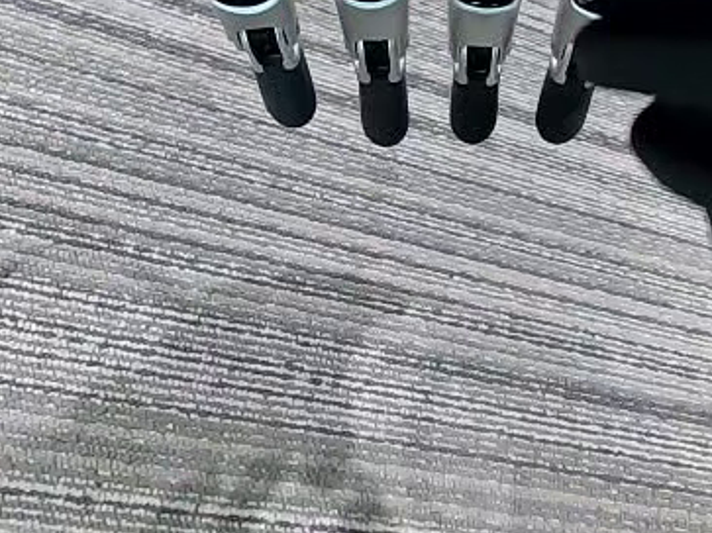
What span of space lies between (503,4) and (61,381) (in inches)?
9.89

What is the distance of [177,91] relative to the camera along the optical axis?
38.2cm

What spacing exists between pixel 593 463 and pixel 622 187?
0.216 metres

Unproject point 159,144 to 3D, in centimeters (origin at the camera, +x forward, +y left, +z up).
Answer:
(36.1, 11.0, 7.0)

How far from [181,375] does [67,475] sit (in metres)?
0.060

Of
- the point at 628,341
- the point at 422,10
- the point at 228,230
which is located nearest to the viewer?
the point at 228,230

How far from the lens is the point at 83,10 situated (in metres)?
0.392

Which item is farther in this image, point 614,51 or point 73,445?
point 73,445

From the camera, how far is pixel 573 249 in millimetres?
403

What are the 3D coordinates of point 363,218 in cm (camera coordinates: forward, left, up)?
(37.3, -0.5, 2.9)

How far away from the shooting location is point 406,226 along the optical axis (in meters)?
0.379

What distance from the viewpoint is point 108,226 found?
33.1cm

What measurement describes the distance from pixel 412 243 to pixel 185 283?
0.132 metres

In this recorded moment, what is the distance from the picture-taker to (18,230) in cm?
31.9

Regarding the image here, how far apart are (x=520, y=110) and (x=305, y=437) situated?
0.294m

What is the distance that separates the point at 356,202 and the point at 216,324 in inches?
4.45

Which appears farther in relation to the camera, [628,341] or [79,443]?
[628,341]

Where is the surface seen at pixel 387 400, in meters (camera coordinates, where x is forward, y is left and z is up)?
(0.324, -0.017, -0.071)

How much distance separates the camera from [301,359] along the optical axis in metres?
0.324

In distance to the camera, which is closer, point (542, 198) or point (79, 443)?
point (79, 443)

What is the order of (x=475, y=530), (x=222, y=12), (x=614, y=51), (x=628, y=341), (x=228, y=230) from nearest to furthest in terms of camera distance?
1. (x=614, y=51)
2. (x=222, y=12)
3. (x=475, y=530)
4. (x=228, y=230)
5. (x=628, y=341)

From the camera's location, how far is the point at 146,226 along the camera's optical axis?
336mm

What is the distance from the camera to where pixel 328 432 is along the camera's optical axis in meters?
0.310
